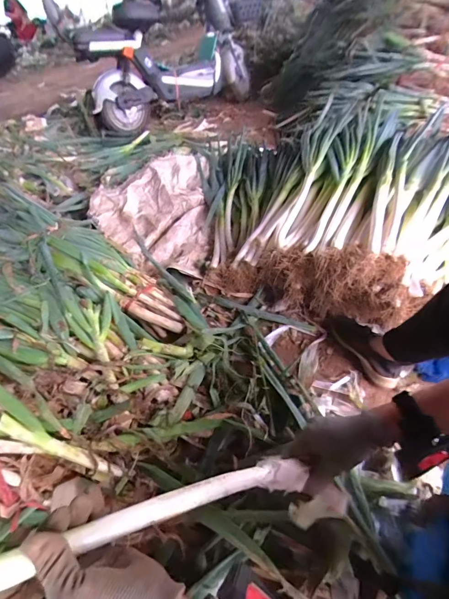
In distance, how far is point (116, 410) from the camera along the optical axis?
0.713m

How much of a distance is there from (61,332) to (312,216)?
32.25 inches

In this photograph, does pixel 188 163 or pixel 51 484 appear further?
pixel 188 163

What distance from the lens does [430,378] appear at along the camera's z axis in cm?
81.4

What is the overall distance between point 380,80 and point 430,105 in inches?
11.78

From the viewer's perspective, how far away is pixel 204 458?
2.320ft

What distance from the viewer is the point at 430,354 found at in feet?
2.142

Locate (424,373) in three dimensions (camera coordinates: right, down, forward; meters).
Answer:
(0.523, 0.193, 0.817)

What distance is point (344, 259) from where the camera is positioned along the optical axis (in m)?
0.853

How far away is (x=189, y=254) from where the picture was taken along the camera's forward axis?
121.4cm

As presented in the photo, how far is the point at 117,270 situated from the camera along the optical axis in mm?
968

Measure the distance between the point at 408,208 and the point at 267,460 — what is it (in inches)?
37.52

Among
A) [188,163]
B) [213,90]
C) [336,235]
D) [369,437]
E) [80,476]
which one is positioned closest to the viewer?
[369,437]

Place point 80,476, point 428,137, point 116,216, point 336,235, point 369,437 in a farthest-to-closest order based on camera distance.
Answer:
point 116,216 > point 428,137 > point 336,235 > point 80,476 > point 369,437

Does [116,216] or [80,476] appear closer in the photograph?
[80,476]

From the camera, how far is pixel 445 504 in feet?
1.424

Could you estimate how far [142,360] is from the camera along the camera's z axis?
80.4 centimetres

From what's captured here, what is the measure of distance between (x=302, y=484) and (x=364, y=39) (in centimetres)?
237.1

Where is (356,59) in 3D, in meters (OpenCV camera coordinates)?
(0.759, -1.381, 1.799)

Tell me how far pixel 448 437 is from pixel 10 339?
0.852m

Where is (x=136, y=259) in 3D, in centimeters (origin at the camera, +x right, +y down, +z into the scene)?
(-32.8, -15.2, 117.2)

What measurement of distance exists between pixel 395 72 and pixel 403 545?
6.941 feet
